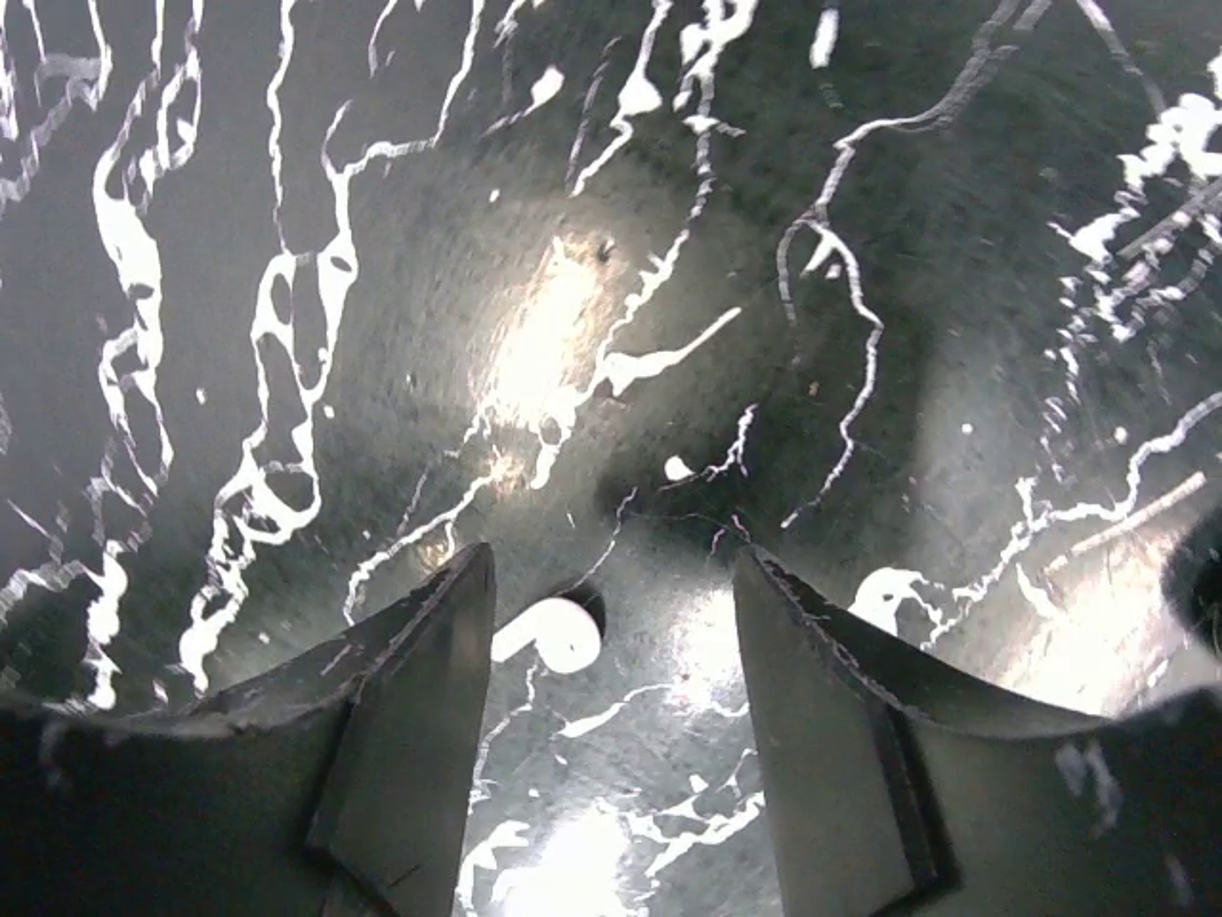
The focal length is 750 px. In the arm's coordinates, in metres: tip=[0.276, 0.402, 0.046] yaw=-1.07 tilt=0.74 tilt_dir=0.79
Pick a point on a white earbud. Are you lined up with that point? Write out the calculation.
White earbud: pixel (566, 639)
Spot straight below the gripper: (645, 524)
Offset right in the picture ≈ -0.020 m
Offset up in the picture ≈ -0.031 m
Picture right, in the arm's axes = (cos(yaw), sin(yaw)) = (cos(-1.07), sin(-1.07)) = (0.480, -0.877)
Picture up, in the arm's axes = (-sin(yaw), cos(yaw)) = (0.877, 0.480)
Move = offset right · picture right + offset up · picture up = -0.020 · (0.480, -0.877) + (-0.031) · (0.877, 0.480) = (-0.037, 0.003) m
New position = tip + move = (0.276, 0.402) + (-0.037, 0.003) = (0.239, 0.405) m
Distance to move = √((-0.037)² + 0.003²) = 0.037 m
Lined up (within 0.02 m)? 0.037 ≥ 0.02, so no
